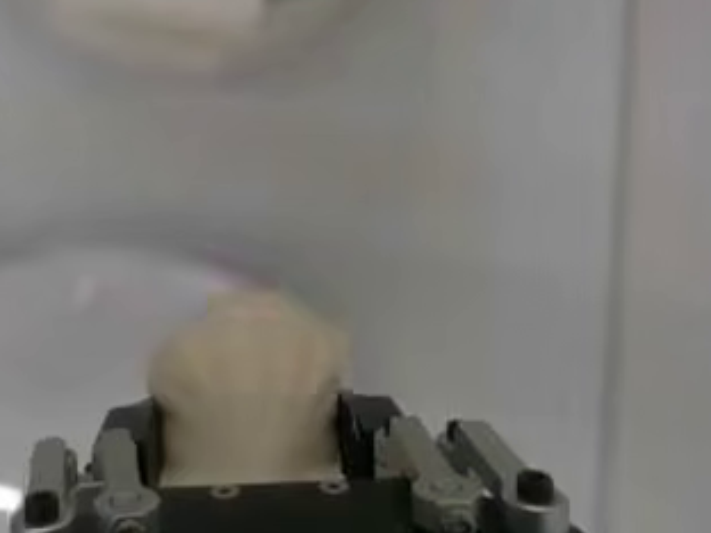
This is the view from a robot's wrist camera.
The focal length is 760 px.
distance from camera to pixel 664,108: 53.5 cm
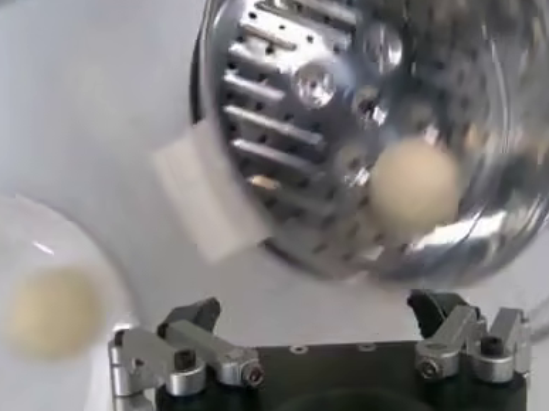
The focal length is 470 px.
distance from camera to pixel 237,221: 30.8 cm
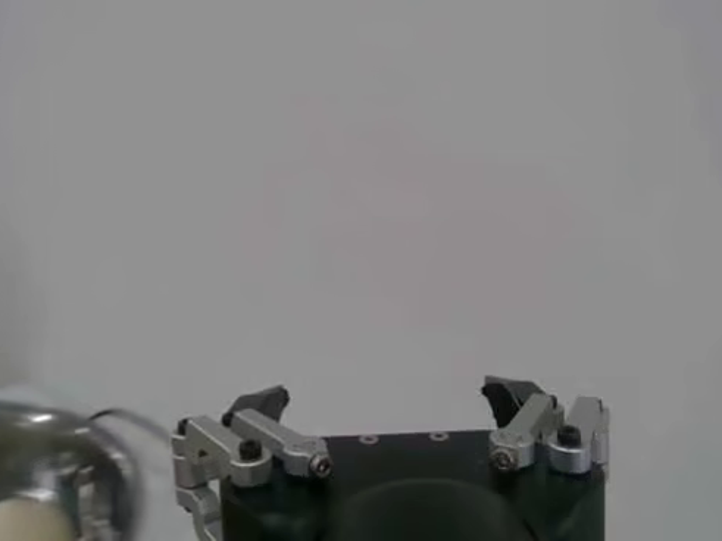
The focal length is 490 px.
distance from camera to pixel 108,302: 67.0 cm
